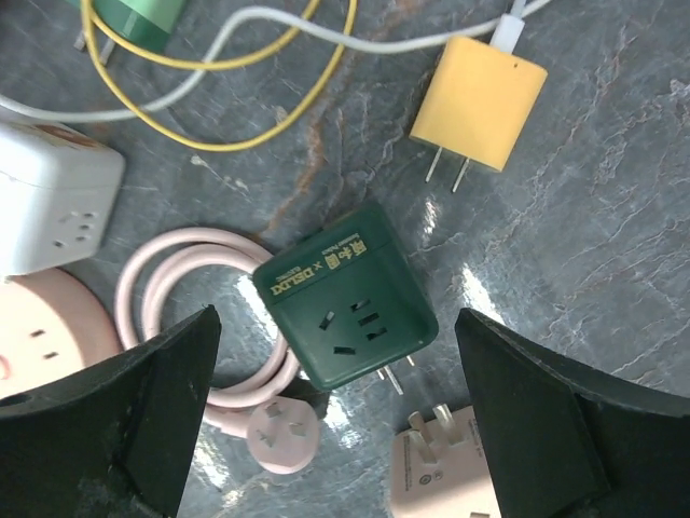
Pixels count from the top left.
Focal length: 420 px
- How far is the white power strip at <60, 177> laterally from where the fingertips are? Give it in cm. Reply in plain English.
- Seen from the wrist camera, the white power strip at <60, 177> is offset from the fingertips by 11.4 cm left.
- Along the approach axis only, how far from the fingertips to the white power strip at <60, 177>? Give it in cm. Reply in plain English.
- Looking down the gripper's axis, the fingertips are behind the white power strip at <60, 177> by 5.8 cm.
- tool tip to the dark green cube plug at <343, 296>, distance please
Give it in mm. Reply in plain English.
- The gap between the jaw tips and the dark green cube plug at <343, 296> is about 12 mm.
